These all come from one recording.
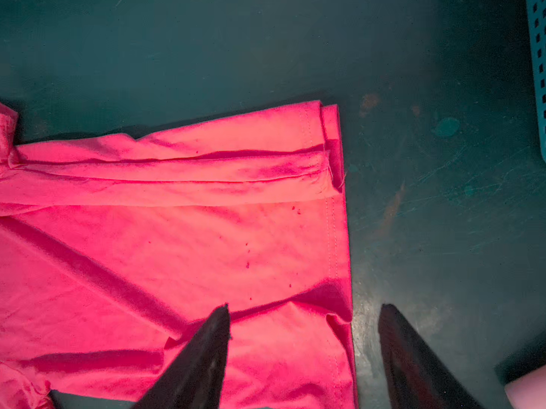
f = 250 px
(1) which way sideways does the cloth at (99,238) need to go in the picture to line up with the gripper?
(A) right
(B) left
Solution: A
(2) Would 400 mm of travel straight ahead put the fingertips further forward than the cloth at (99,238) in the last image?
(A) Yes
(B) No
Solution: A
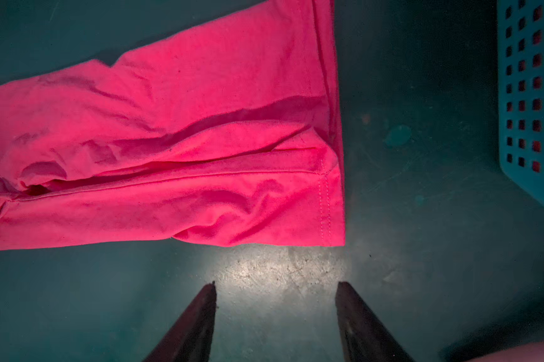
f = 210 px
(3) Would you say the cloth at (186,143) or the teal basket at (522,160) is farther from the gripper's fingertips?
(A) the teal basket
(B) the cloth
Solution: A
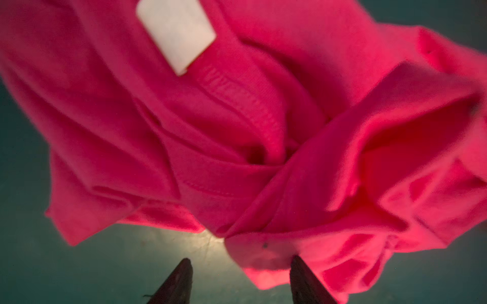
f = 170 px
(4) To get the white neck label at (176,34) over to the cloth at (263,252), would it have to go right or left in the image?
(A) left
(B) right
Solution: B
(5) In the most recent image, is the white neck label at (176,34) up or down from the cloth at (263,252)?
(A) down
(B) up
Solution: B
